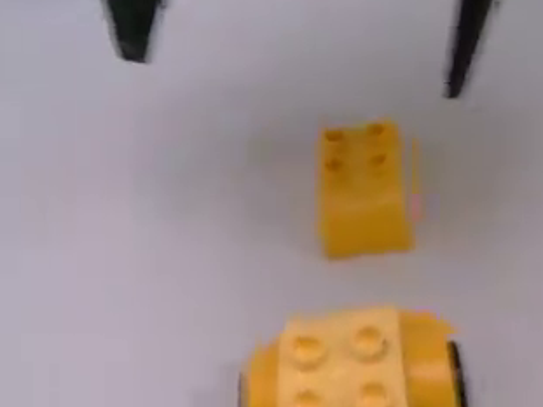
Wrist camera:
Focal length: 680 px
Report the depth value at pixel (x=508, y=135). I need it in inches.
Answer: 11
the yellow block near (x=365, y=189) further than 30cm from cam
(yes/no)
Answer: No
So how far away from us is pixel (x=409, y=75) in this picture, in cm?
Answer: 32
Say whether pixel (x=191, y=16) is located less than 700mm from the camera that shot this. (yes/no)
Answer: Yes
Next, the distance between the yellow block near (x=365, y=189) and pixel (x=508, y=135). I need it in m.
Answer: 0.07
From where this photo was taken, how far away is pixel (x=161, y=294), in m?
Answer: 0.25
